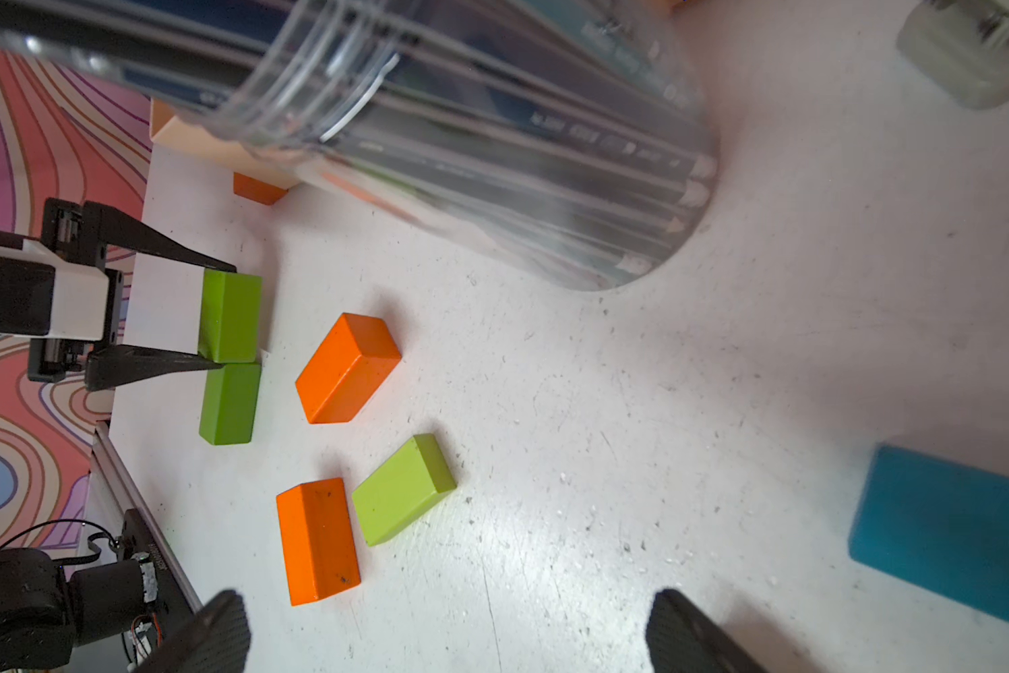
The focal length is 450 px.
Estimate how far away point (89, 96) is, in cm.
55.2
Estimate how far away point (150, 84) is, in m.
0.07
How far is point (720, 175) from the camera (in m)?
0.16
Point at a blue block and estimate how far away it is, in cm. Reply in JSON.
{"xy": [962, 521], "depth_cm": 10.8}
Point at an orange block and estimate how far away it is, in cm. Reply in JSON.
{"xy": [355, 359], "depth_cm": 23.8}
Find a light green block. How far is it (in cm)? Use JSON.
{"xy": [409, 485], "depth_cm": 22.7}
